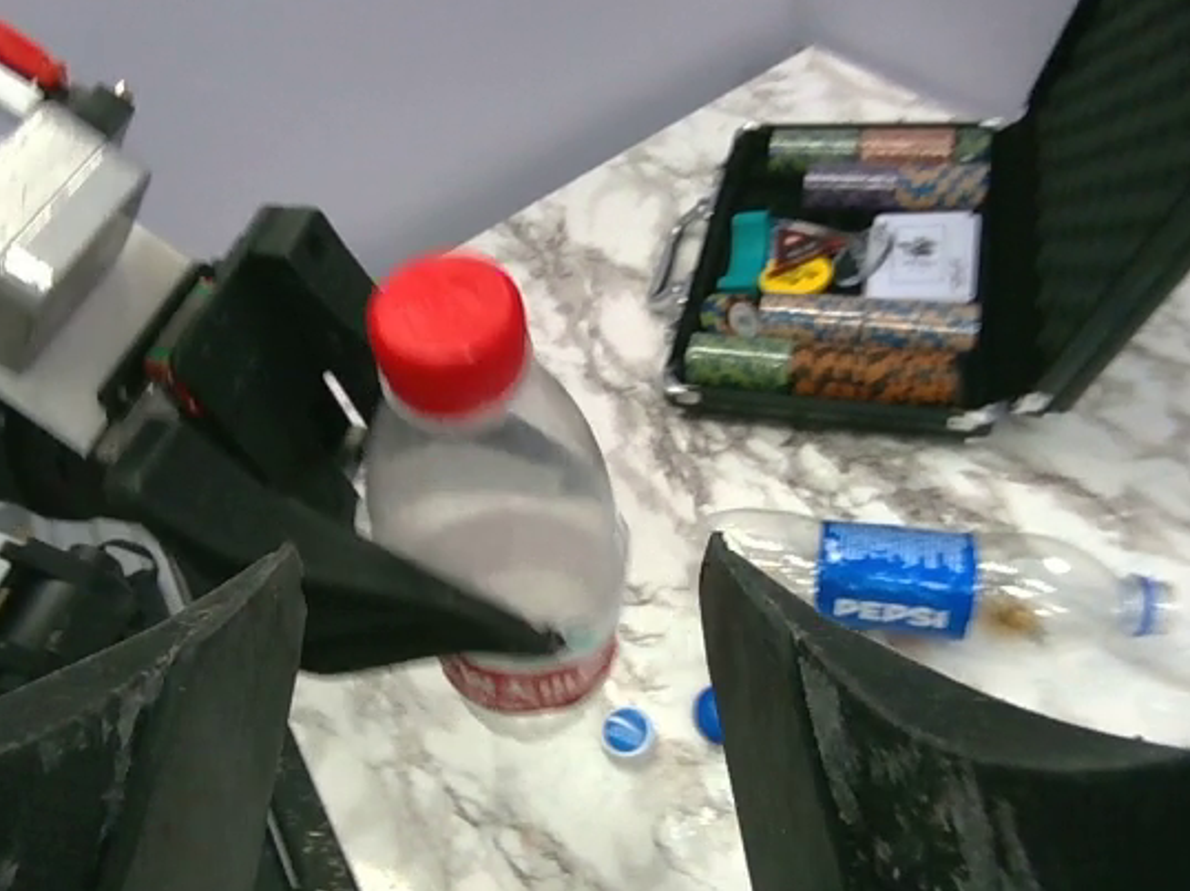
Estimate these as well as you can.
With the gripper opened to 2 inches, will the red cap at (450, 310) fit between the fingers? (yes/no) yes
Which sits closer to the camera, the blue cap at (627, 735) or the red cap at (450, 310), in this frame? The red cap, by the look of it.
